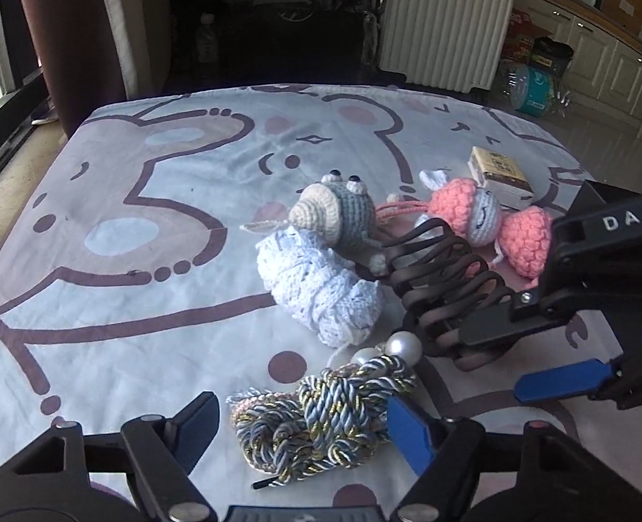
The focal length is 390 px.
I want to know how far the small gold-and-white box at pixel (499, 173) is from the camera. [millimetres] Roughly 343 millimetres.
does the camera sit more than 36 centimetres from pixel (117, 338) Nope.
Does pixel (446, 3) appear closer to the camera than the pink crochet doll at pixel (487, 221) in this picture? Nope.
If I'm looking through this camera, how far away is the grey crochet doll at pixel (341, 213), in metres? Roughly 0.237 metres.
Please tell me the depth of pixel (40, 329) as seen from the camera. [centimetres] Roughly 20.8 centimetres.
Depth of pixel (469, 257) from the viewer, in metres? Roughly 0.219 metres.
